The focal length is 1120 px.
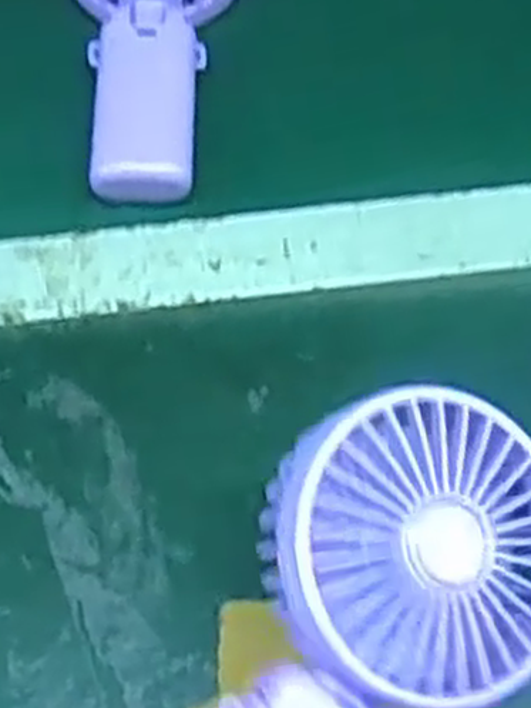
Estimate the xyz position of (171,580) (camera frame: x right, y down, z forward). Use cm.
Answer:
(-3.6, 8.5, 42.1)

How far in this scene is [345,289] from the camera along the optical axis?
0.480 metres

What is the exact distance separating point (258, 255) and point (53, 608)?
171mm

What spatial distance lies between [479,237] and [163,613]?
209 mm

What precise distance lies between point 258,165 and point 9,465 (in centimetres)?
50.7

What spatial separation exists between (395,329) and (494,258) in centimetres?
5.4

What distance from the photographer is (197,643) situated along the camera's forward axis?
1.351ft

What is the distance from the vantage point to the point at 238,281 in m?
0.477

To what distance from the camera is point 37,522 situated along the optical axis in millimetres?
428

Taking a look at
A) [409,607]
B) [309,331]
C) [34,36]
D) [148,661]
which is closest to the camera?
[409,607]

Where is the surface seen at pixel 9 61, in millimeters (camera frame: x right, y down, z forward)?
(-192, -219, 829)

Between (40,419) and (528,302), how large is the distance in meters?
0.211

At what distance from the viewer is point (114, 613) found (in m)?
0.414

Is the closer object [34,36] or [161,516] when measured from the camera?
[161,516]

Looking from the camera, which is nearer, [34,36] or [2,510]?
[2,510]

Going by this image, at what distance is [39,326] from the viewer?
0.467 meters

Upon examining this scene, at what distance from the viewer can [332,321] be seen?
47.6 centimetres

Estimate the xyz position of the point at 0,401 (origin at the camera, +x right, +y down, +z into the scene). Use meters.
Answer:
(-0.108, 0.019, 0.450)

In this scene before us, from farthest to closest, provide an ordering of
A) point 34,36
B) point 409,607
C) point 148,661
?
1. point 34,36
2. point 148,661
3. point 409,607

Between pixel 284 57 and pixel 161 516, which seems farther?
pixel 284 57

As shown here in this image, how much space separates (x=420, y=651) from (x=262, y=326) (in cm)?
19.5

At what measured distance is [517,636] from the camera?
31.7 cm

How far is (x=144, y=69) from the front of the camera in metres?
0.505
